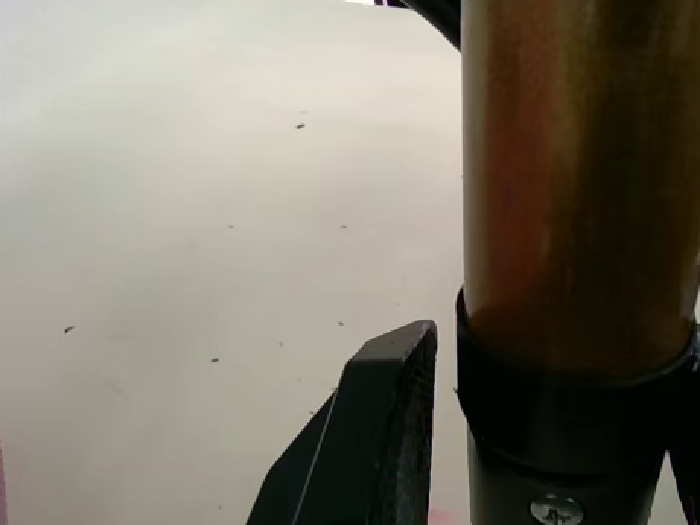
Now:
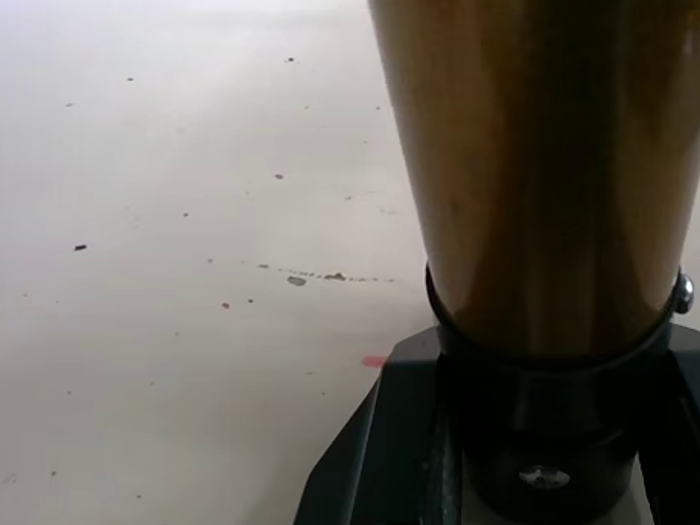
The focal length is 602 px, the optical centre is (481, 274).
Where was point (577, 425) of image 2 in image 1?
on the gripper
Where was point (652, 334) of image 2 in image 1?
on the gripper
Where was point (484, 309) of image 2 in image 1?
on the gripper
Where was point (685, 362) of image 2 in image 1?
on the gripper
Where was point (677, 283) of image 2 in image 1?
on the gripper
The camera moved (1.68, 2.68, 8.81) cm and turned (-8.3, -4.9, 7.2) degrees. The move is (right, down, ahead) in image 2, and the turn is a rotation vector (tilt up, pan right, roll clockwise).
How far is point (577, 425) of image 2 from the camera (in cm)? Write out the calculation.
Match in image 1: it moves with the camera, so can't triangulate
Depth by eye ~ 7.1 cm
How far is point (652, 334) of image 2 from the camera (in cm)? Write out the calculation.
Match in image 1: it moves with the camera, so can't triangulate
Depth by eye ~ 6.8 cm
